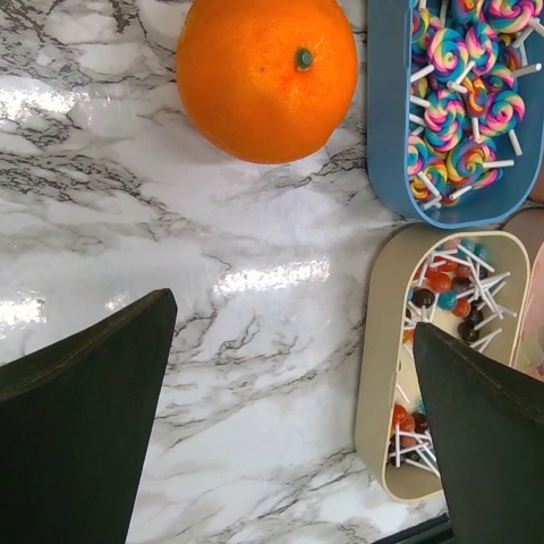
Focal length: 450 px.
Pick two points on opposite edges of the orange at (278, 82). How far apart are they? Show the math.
Actual span ≈ 7.2 cm
Edges: (177, 82), (357, 82)
Span in the image = 357 - 177 = 180 px
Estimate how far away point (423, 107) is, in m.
0.253
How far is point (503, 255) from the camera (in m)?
0.295
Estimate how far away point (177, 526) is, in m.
0.280
